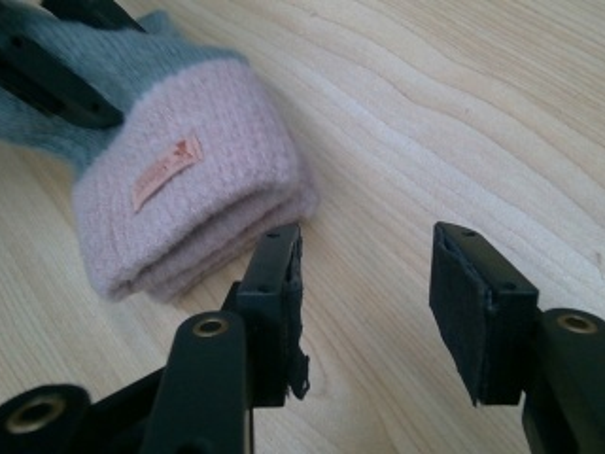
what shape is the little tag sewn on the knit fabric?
It's a narrow rectangle.
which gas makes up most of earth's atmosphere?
nitrogen
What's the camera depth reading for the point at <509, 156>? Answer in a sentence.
The photo places the point at <509, 156> at a depth of 15.9 centimetres.
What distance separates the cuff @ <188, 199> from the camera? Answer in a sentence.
The camera is separated from the cuff @ <188, 199> by 13.4 centimetres.
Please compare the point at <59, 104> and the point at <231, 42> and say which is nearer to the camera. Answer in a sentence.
Comparing the point at <59, 104> with the point at <231, 42>, the nearer to the camera is the point at <59, 104>.
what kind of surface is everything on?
It's a light surface with a wood grain pattern.
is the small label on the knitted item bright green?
No, the label is a pinkish-orange colour.
